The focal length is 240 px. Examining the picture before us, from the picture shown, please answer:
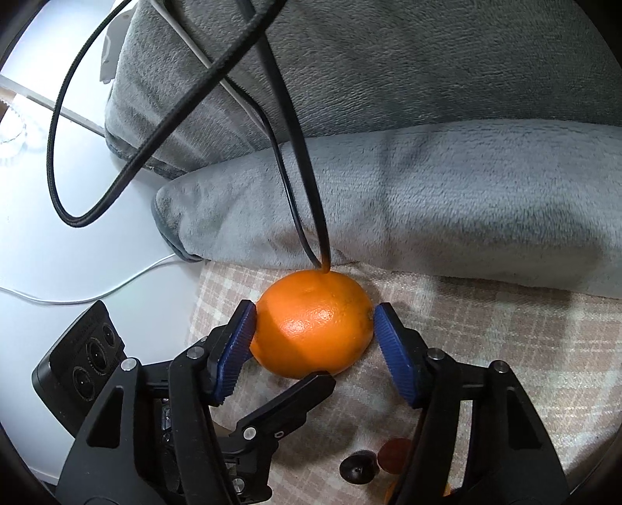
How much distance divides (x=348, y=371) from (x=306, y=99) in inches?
6.41

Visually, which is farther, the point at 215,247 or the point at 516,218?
the point at 215,247

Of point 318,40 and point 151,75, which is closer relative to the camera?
point 318,40

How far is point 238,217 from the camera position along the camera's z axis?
0.640ft

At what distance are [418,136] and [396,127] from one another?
2.5cm

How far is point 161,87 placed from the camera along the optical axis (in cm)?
10.5

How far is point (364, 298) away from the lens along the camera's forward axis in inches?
4.83

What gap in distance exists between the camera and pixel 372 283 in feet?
0.497

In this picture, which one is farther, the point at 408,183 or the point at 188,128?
the point at 188,128

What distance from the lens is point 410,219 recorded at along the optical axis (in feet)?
0.298

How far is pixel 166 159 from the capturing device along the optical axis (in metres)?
0.208

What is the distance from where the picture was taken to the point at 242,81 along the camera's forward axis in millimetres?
98

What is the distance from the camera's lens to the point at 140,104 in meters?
0.124

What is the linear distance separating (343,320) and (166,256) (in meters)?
0.279

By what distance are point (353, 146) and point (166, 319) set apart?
1.087ft

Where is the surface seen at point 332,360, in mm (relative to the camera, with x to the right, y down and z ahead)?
(9, 56, 106)

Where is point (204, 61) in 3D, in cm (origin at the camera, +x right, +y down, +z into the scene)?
(-5.1, -8.7, 8.0)

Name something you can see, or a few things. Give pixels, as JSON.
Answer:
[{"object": "black cable", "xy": [313, 194]}]
